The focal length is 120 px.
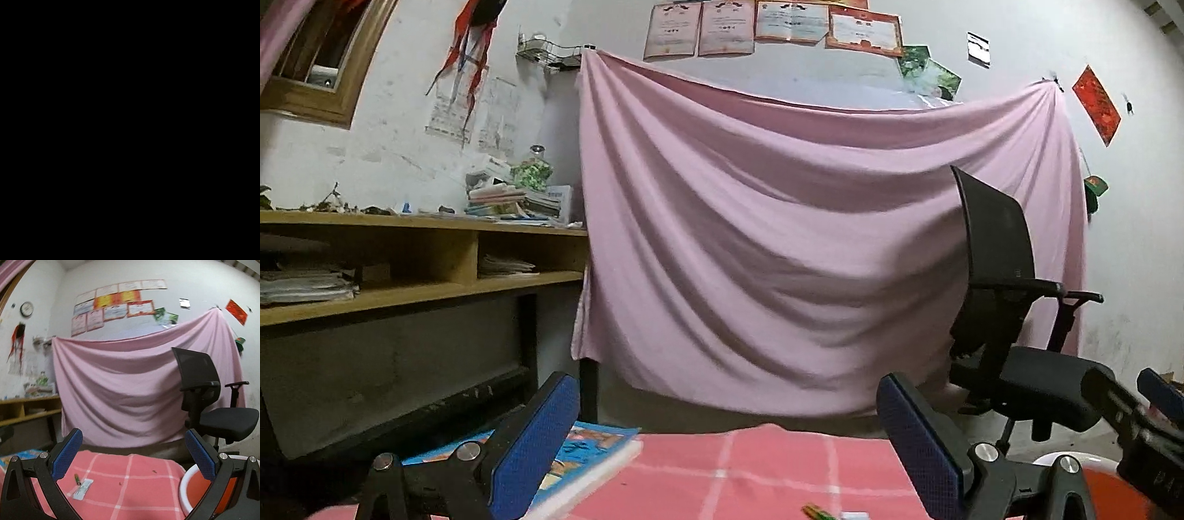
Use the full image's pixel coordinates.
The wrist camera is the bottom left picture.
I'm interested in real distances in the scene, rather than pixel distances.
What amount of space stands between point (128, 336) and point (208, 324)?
2.689ft

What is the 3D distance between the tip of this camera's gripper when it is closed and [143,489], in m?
0.179

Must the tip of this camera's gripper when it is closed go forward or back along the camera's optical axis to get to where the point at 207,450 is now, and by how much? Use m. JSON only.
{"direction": "back", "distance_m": 0.063}

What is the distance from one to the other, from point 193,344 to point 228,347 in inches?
15.45

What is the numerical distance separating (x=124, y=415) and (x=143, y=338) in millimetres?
668

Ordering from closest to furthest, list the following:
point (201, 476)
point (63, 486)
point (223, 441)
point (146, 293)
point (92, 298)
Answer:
point (63, 486), point (201, 476), point (223, 441), point (146, 293), point (92, 298)

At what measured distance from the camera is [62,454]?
67 millimetres

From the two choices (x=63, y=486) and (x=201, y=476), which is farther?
(x=201, y=476)

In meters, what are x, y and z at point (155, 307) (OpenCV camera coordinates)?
(0.254, -0.841, 1.027)

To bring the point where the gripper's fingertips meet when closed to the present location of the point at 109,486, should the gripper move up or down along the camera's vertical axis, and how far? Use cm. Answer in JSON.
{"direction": "down", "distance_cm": 17.2}

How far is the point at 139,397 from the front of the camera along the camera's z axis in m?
0.967

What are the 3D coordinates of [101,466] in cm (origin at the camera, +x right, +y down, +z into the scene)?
(-7.7, 20.7, 27.9)

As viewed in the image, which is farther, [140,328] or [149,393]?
[140,328]

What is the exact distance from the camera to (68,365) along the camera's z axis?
106.3 centimetres

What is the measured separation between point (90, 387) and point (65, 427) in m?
0.469

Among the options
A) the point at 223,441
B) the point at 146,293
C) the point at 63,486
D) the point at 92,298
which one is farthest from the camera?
the point at 92,298

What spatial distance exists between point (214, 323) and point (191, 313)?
0.266 metres

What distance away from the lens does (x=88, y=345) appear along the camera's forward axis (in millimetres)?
1062

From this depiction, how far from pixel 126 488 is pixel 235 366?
127.7 cm

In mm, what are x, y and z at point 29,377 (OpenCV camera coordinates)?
(-1001, -129, 927)

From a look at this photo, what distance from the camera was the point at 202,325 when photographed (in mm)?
924

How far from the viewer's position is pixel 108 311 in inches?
43.48

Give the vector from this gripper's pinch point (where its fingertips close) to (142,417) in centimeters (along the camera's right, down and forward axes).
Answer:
(9.7, 18.2, 85.4)

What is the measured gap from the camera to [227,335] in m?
0.842

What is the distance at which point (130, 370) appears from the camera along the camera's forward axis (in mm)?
1025

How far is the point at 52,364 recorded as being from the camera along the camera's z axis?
3.917 ft
